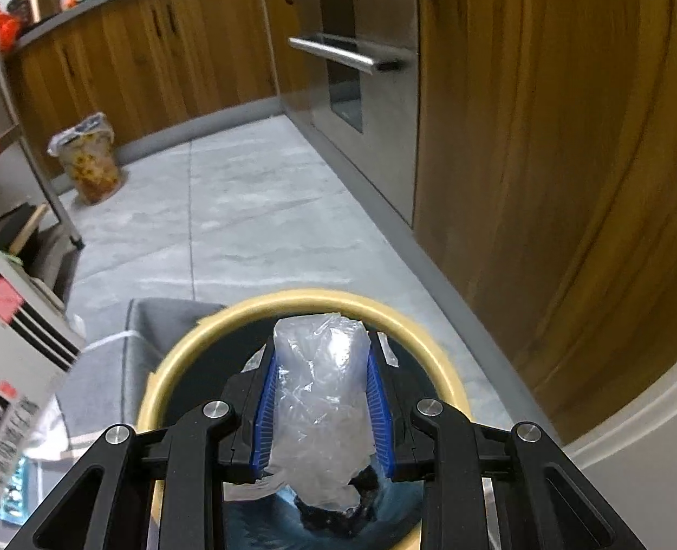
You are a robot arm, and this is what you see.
[request] Tell me how much more distant pixel (264,24) is than pixel (444,306). [centimeters] Answer in a sentence.
[reply] Behind pixel (444,306), at a greater camera distance, sits pixel (264,24), by 48.2 cm.
[request] depth check: pixel (145,120) beyond pixel (586,222)?
[reply] yes
[request] how much deeper in the frame is pixel (535,392) than pixel (212,421)
[centimeters] Answer in a sentence.
[reply] Along the viewing axis, pixel (535,392) lies beyond pixel (212,421) by 29.1 cm.
